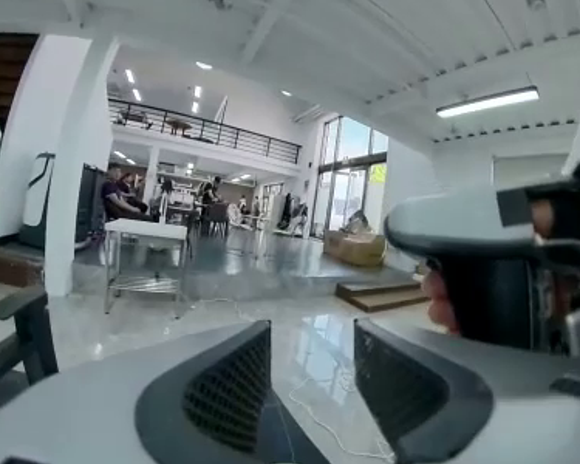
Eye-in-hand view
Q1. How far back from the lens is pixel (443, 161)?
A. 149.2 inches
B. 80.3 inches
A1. A. 149.2 inches

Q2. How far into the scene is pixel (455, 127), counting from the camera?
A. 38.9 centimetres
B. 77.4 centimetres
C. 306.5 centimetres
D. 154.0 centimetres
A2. C. 306.5 centimetres

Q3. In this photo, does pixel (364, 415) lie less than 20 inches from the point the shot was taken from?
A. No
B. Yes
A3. A. No

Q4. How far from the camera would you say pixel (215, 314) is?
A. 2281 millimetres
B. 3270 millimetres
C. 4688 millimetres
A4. A. 2281 millimetres

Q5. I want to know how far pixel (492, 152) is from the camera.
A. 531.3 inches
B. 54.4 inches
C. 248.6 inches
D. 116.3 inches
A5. D. 116.3 inches

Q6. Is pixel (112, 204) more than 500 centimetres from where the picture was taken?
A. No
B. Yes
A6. A. No

